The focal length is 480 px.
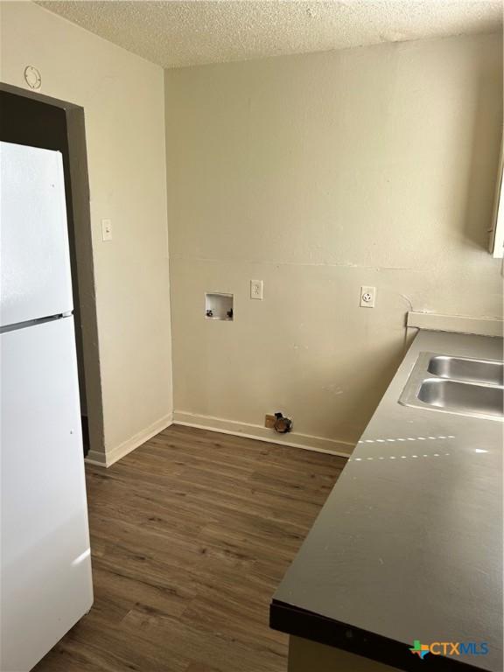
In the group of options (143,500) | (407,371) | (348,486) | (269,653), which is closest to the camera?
(348,486)

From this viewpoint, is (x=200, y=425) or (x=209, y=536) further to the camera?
(x=200, y=425)

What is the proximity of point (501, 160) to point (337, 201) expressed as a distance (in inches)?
34.1

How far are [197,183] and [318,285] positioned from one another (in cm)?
104

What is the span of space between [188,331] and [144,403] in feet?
1.92

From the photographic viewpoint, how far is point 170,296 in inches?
133

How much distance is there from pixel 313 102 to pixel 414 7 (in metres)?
0.75

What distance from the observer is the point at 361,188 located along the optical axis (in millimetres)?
2701

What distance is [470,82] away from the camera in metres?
2.37

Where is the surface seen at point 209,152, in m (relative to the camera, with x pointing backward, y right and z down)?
(-3.02, -0.27, -1.16)

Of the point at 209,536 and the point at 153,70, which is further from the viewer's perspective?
the point at 153,70

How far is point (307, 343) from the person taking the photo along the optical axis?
3.03 metres

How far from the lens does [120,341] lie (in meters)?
2.93

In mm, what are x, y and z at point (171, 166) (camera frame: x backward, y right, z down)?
(-3154, -536, -1121)

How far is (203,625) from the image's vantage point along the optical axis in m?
1.80

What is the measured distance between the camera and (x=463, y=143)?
245cm

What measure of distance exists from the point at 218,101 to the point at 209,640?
2815 millimetres

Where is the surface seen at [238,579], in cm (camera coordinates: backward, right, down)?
(-202, -6, 103)

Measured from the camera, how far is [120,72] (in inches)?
105

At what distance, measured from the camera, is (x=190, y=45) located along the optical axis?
2574 millimetres

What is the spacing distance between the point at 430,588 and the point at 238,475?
208 centimetres

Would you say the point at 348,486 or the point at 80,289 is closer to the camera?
the point at 348,486

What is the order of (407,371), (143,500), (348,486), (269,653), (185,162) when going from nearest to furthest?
(348,486)
(269,653)
(407,371)
(143,500)
(185,162)
